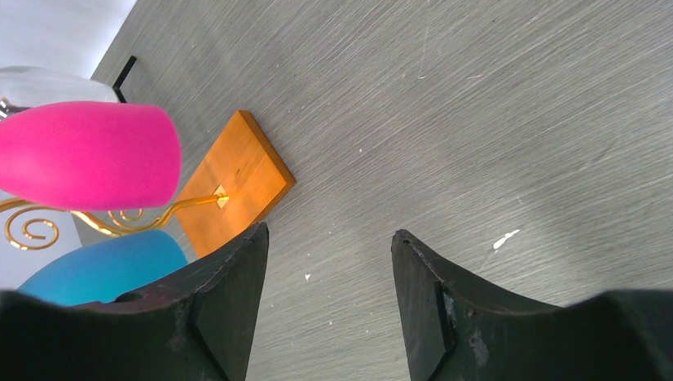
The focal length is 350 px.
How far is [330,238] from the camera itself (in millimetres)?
410

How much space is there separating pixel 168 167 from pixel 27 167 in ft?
0.267

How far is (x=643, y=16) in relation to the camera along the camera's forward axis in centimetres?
24.9

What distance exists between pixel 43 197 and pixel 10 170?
0.068 ft

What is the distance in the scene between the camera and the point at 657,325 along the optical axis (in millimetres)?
33

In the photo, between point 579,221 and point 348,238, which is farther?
point 348,238

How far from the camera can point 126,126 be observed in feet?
0.778

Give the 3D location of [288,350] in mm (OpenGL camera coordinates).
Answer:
(-63, -212, -463)

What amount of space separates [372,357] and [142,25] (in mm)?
605

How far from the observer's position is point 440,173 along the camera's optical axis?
33.5 centimetres

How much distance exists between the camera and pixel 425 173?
0.342 meters

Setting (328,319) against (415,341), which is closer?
(415,341)

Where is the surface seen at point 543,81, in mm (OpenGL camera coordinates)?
(167, 88, -283)

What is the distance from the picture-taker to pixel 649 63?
249 mm

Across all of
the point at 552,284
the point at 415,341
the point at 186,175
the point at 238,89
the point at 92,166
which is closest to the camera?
the point at 415,341

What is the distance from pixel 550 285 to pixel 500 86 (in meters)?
0.173

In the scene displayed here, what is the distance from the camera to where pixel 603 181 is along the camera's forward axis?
0.882 ft

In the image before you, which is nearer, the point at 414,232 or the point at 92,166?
the point at 92,166

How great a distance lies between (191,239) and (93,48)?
0.424 m

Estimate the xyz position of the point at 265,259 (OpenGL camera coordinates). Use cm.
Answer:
(-2.9, -2.9, -14.5)

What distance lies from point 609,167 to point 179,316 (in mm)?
313

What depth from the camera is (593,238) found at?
0.275 m

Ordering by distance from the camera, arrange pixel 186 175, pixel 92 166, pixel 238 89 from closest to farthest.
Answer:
pixel 92 166
pixel 238 89
pixel 186 175
